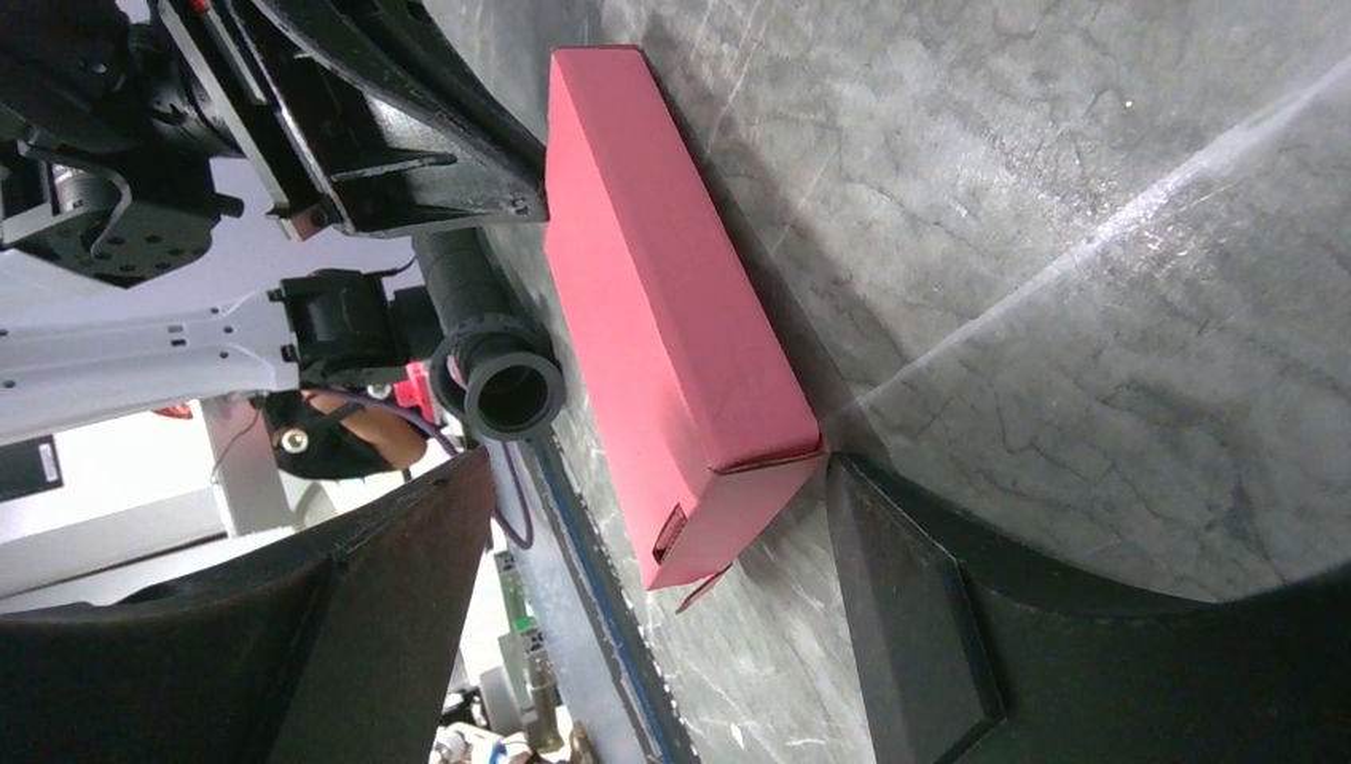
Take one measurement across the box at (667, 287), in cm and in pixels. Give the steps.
Actual size ≈ 13.7 cm
Edges: (596, 47), (744, 546)
Apparent size = √((744 − 596)² + (546 − 47)²) = 520 px
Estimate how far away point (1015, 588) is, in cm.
7.1
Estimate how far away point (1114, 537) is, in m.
0.096
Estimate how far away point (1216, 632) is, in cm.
4.3
